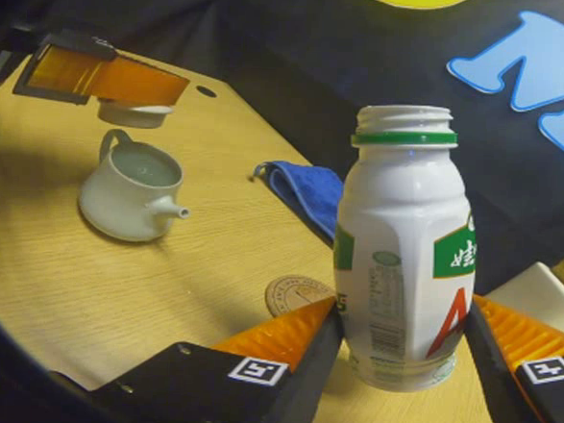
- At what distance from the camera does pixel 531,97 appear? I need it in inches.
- 12.9 inches.
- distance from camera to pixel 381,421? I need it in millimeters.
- The camera is 173 millimeters from pixel 381,421.
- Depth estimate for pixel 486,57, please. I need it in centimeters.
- Roughly 36.4 centimeters.
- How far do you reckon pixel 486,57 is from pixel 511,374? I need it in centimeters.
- They're about 57.9 centimeters apart.
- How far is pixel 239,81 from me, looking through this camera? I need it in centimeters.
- 71.5 centimeters, roughly.
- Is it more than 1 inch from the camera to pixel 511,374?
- yep
